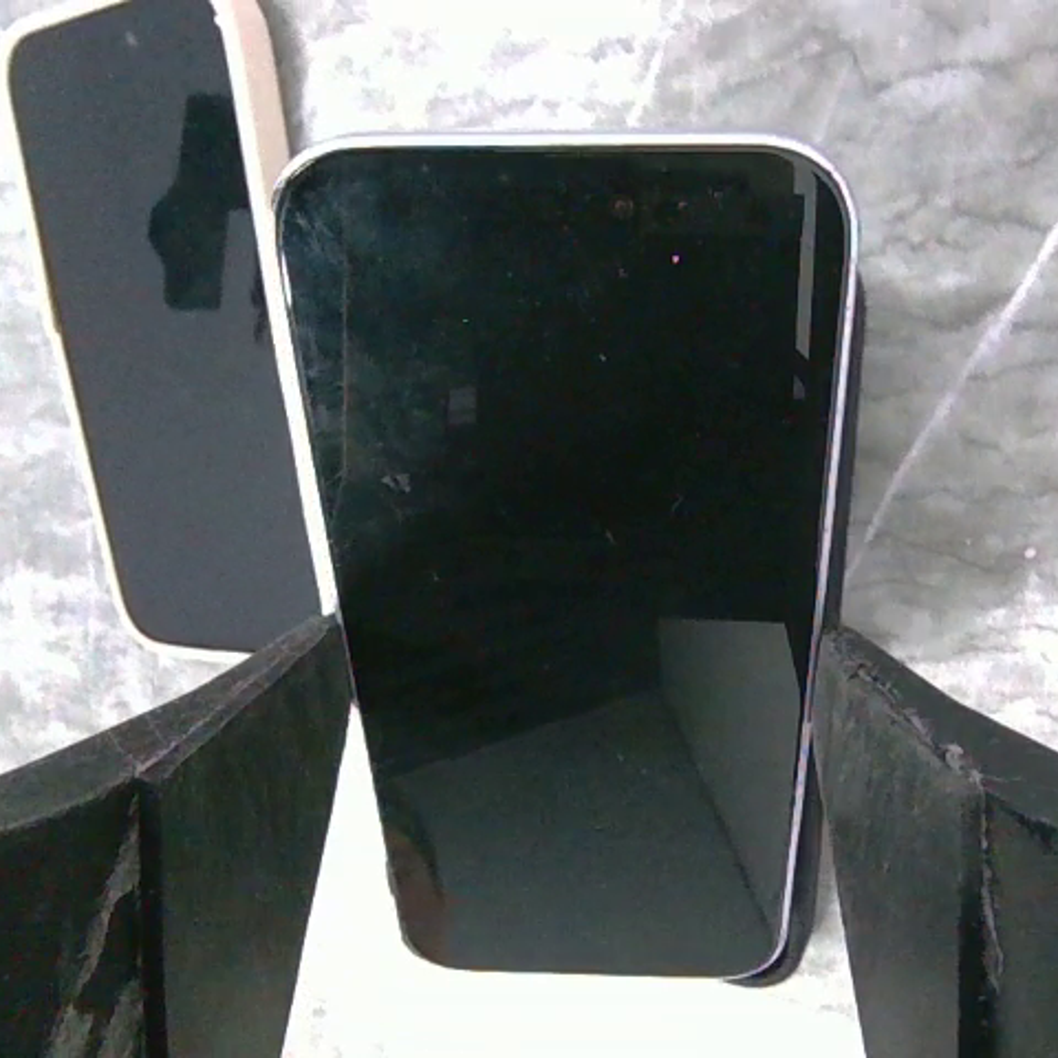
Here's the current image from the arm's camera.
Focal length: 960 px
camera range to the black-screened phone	13.4 cm
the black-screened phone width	7.3 cm
